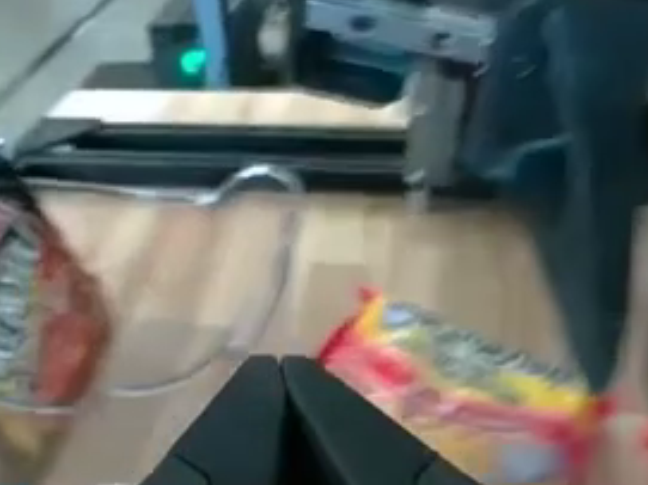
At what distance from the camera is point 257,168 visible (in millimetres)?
606

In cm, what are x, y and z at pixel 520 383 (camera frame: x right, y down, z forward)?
(9.0, 6.7, 37.9)

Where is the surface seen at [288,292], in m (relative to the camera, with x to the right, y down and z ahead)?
(-0.025, 0.032, 0.496)

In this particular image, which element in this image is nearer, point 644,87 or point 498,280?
point 644,87

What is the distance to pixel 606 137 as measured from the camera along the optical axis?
164 mm

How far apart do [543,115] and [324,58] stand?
0.217ft

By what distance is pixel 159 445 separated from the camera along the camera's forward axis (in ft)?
1.27

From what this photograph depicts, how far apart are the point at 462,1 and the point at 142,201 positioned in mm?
433

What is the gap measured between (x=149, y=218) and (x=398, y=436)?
1.682 feet

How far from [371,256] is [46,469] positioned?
0.829ft

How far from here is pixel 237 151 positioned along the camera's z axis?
24.88 inches

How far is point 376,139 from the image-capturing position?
2.038ft

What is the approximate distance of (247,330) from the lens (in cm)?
46.3

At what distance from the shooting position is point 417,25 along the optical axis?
19.7cm

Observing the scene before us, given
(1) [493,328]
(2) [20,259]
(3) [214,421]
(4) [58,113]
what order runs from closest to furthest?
(3) [214,421], (2) [20,259], (1) [493,328], (4) [58,113]

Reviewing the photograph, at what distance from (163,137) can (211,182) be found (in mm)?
78

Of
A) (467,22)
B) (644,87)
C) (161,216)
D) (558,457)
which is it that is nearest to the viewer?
(644,87)

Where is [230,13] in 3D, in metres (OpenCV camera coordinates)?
(-0.209, -0.503, 1.699)

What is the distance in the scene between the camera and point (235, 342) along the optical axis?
17.90 inches

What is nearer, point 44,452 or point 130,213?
point 44,452

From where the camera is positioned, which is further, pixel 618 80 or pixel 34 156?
pixel 34 156

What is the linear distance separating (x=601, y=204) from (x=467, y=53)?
0.191 feet

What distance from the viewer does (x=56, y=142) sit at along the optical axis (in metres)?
0.65
